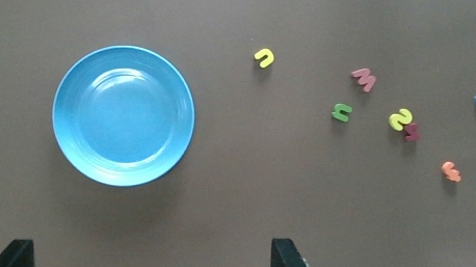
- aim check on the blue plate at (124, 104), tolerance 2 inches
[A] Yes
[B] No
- [B]
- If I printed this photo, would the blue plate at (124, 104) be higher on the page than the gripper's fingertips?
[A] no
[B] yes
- [B]
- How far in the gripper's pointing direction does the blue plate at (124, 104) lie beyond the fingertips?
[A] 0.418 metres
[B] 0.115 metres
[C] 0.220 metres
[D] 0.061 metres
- [A]
